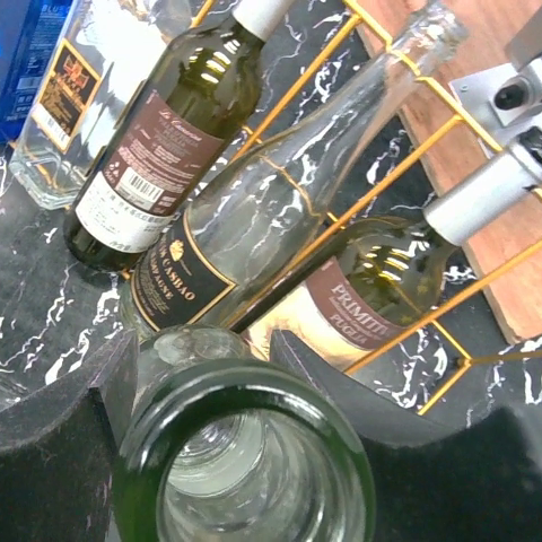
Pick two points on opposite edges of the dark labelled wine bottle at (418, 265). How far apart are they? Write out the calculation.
True size ≈ 5.9 cm
Edge pixels: (379, 217), (441, 292)
Apparent size = √((441 − 379)² + (292 − 217)²) = 97 px
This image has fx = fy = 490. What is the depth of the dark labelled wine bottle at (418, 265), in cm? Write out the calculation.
Depth = focal length × true size ÷ apparent size = 490 × 5.9 ÷ 97 = 29.8 cm
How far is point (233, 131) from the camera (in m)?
0.330
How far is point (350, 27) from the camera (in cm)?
29.5
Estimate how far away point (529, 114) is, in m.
0.483
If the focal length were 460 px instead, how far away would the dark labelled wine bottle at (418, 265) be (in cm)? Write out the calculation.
Depth = focal length × true size ÷ apparent size = 460 × 5.9 ÷ 97 = 28.0 cm
